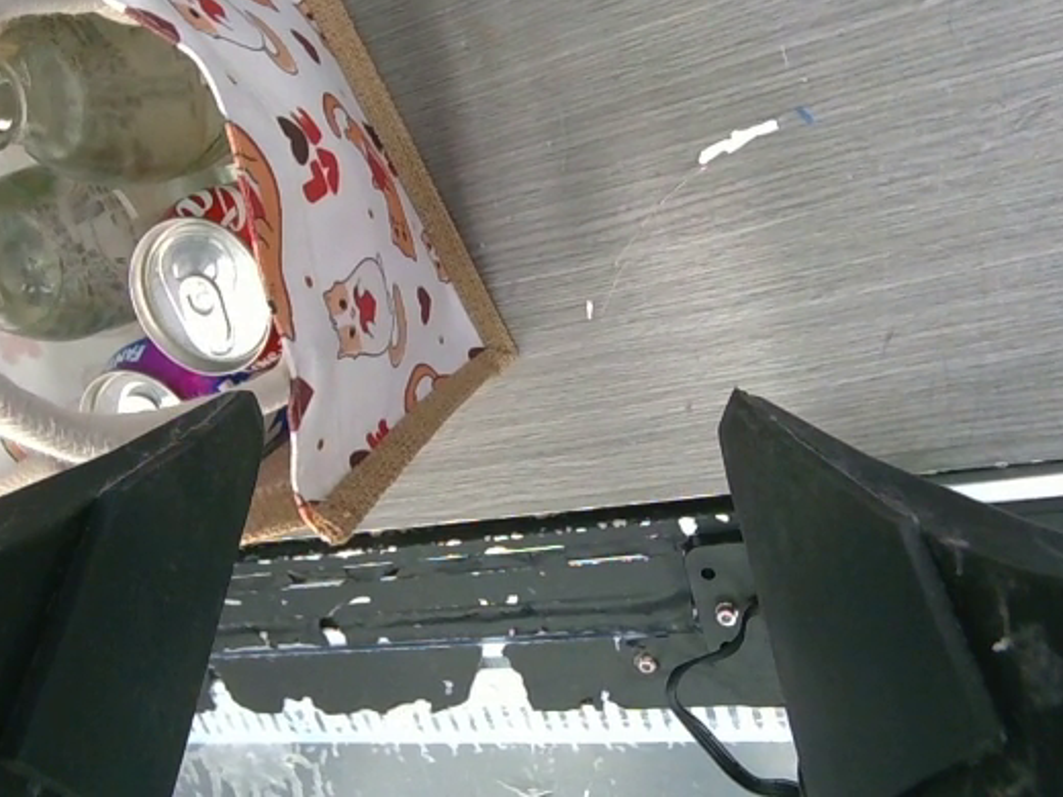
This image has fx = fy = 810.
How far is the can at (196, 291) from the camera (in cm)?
26.3
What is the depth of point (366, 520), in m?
0.42
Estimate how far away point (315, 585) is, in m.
0.44
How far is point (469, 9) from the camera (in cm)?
32.1
